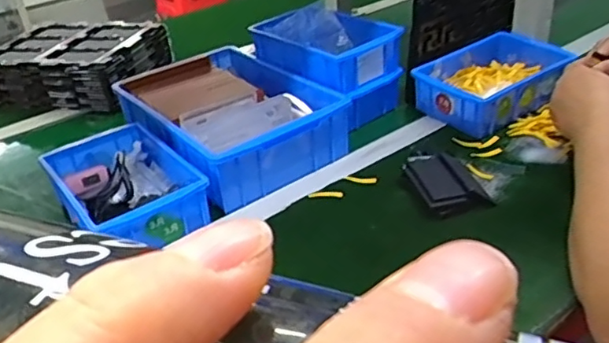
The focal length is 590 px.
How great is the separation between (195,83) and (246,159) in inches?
10.55

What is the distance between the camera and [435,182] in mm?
694

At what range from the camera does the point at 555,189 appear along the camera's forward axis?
70.4 cm

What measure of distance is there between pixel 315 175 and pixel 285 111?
95 mm

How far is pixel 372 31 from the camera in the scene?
0.946 m

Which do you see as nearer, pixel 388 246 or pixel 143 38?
pixel 388 246

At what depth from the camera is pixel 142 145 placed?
808 millimetres

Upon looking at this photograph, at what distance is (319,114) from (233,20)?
1.082 metres

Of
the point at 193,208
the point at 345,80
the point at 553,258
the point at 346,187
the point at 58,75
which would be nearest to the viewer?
the point at 553,258

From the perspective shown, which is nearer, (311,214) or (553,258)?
(553,258)

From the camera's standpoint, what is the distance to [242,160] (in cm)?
69.1

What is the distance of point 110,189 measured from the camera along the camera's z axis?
0.736 metres

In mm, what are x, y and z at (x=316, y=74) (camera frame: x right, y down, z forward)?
(17, -137, 834)

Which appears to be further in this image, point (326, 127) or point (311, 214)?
point (326, 127)

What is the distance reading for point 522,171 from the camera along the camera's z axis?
74.8 cm

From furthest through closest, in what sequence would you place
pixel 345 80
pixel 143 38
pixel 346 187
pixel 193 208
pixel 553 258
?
pixel 143 38, pixel 345 80, pixel 346 187, pixel 193 208, pixel 553 258

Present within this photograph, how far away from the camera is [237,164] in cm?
69.1

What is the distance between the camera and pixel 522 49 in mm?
1018

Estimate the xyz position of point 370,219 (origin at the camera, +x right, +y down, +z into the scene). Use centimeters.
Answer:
(7.4, 5.5, 66.7)

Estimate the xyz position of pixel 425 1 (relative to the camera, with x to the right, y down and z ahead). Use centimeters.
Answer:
(17.9, -25.2, 87.8)

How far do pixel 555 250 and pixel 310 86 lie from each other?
396 millimetres

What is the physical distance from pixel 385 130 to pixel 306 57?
0.193 m

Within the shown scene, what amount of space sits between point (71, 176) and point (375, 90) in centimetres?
44.8
